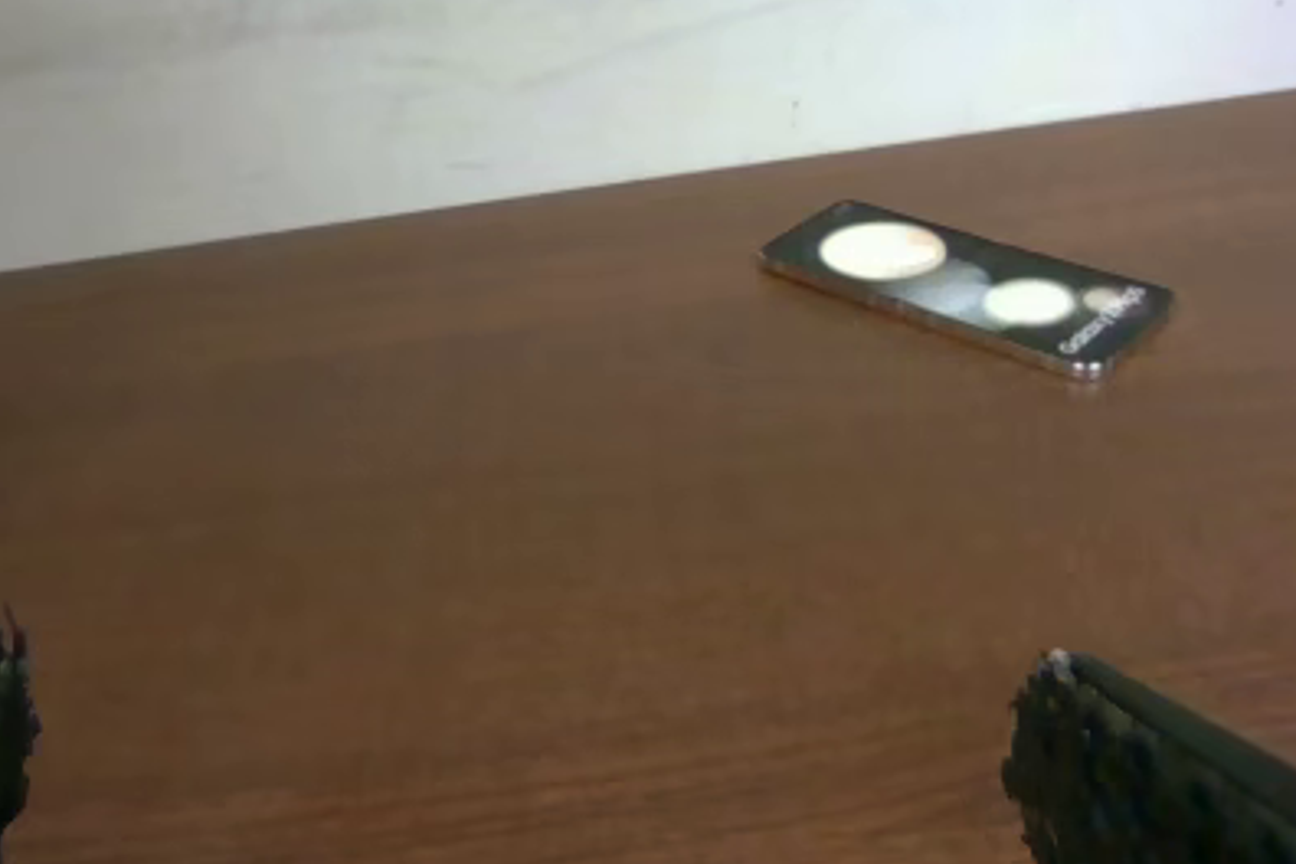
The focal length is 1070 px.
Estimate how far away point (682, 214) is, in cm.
57.3
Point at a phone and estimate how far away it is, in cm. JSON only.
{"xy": [1058, 312], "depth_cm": 42.9}
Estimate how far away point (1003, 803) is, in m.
0.261
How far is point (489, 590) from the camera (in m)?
0.352
